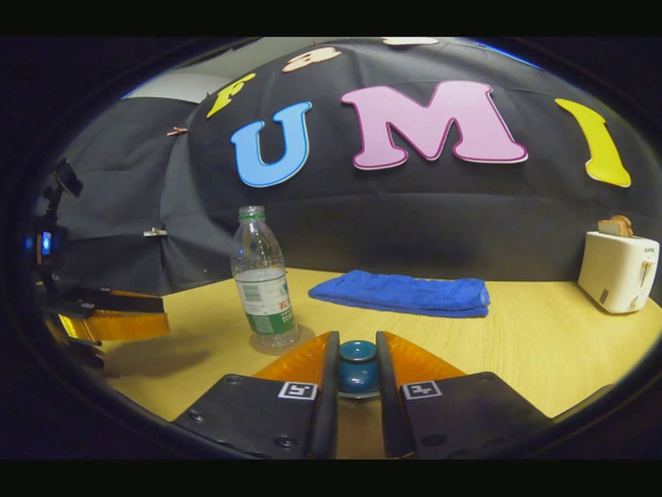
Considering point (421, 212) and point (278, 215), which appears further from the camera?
point (278, 215)

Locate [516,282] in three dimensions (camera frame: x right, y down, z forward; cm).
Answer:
(40.7, 7.6, 31.4)

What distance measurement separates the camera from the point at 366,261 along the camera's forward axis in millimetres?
516

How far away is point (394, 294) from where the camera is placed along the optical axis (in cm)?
35.4

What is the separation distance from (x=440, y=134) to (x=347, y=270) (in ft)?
1.484

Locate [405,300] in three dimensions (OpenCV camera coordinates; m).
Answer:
(0.122, 0.097, 0.323)

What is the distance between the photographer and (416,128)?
1.103 ft

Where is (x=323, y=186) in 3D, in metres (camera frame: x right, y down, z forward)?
(-0.023, -0.174, 0.499)

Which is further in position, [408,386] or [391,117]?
[391,117]

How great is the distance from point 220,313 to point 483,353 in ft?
1.488

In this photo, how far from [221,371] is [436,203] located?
1.602ft

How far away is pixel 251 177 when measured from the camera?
1.964 feet

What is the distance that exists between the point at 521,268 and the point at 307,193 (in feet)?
1.862

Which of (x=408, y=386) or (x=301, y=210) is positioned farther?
(x=301, y=210)

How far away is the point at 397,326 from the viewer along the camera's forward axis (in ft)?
0.881

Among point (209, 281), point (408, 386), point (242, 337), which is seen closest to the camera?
point (408, 386)

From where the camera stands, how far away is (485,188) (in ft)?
1.019

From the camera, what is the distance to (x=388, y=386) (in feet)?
0.226

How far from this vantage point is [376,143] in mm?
394

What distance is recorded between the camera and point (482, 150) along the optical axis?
0.922ft

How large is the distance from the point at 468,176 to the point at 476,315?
29.9 cm

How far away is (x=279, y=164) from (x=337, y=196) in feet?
0.701

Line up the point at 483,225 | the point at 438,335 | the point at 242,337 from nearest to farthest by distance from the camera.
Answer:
the point at 438,335 < the point at 242,337 < the point at 483,225
